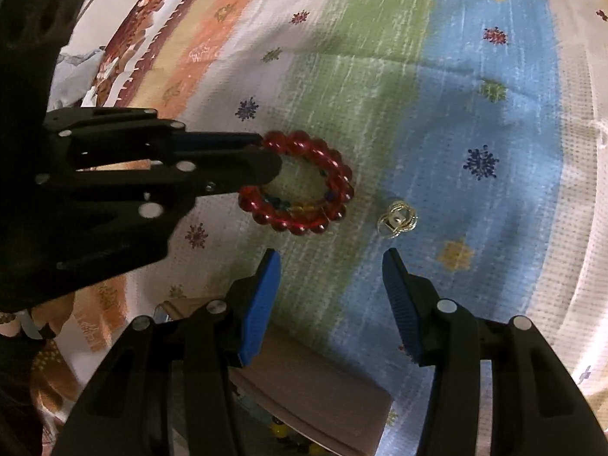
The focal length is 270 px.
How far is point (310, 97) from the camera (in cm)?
19.9
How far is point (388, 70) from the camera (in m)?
0.182
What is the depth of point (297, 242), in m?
0.178
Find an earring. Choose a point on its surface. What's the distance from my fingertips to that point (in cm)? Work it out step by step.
Where the fingertips would meet: at (334, 265), depth ≈ 12.9 cm
Earring: at (397, 219), depth ≈ 16.1 cm
Ahead = object depth − fingertip depth = 16.1 − 12.9 = 3.2 cm
Right of the fingertips ≈ 3.9 cm
Down from the fingertips ≈ -2.0 cm
Distance = √(ahead² + right² + down²) = √(3.2² + 3.9² + (-2.0)²) = 5.4 cm
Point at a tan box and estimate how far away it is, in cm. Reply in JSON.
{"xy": [316, 401], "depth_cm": 10.3}
